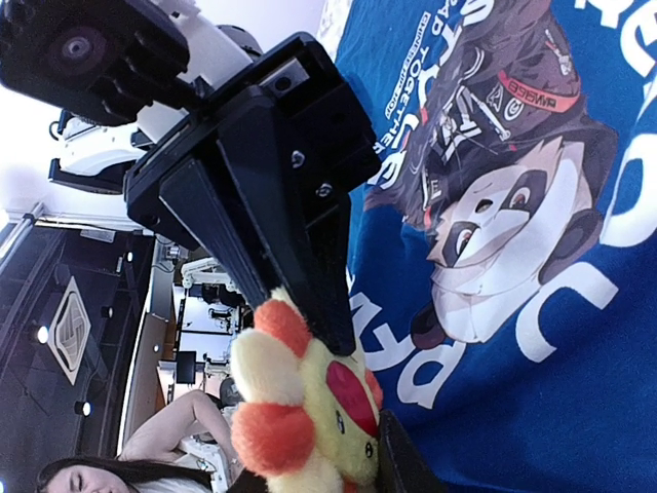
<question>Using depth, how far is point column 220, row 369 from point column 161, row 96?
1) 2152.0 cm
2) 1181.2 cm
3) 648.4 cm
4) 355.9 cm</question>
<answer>4</answer>
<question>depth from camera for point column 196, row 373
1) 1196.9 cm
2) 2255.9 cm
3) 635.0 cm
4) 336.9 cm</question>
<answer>4</answer>
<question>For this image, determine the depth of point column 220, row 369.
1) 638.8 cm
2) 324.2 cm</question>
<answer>2</answer>
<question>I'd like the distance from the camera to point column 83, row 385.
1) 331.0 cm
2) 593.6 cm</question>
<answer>1</answer>
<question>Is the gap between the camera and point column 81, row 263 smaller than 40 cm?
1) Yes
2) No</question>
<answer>2</answer>
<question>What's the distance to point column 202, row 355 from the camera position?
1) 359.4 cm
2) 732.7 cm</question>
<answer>1</answer>
